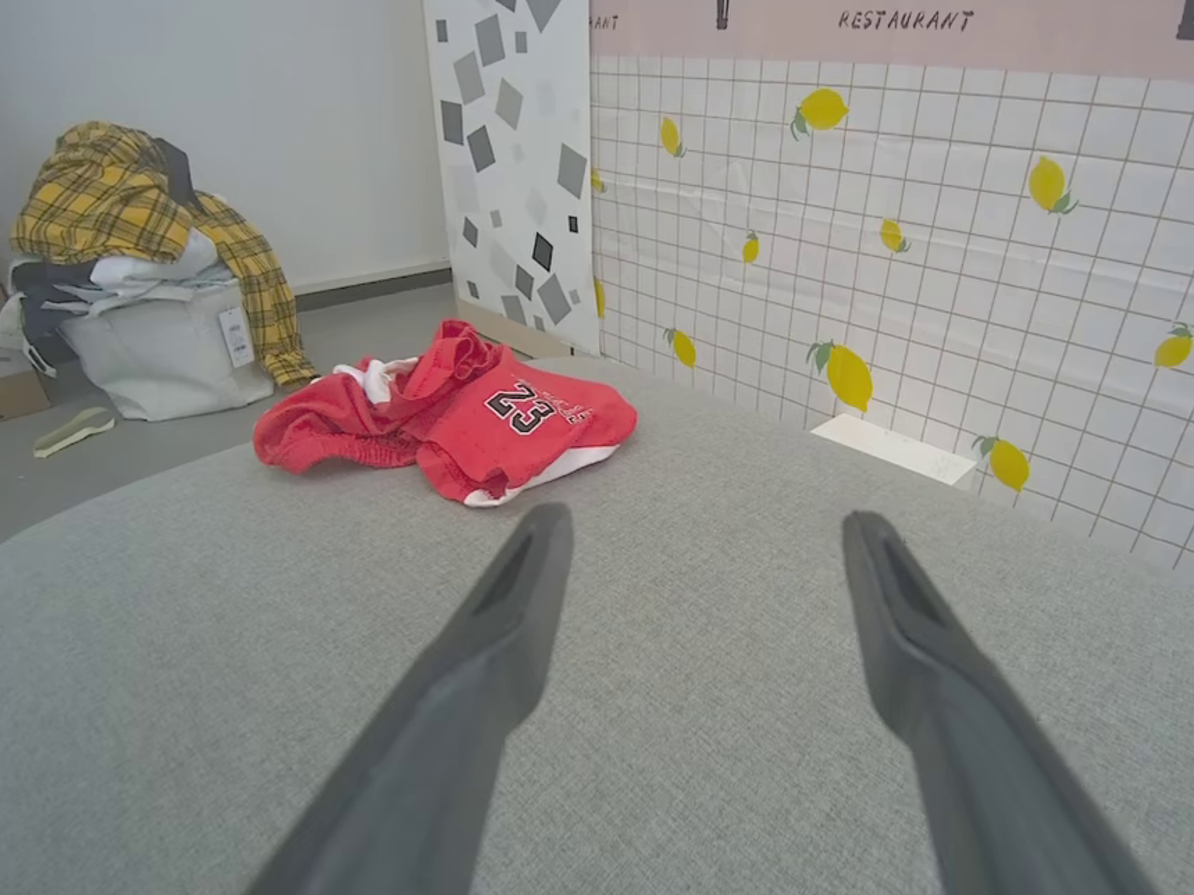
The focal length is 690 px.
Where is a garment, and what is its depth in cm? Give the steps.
Position in the image: (446, 410)
Edges: (312, 385), (622, 443)
Apparent size = √((622 - 312)² + (443 - 385)²) = 315 px
Actual size ≈ 19.9 cm
Depth = focal length × actual size / apparent size = 690 × 19.9 / 315 = 43.6 cm
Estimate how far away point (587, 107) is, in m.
1.183
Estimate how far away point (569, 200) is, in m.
1.291
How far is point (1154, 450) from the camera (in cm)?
78.3
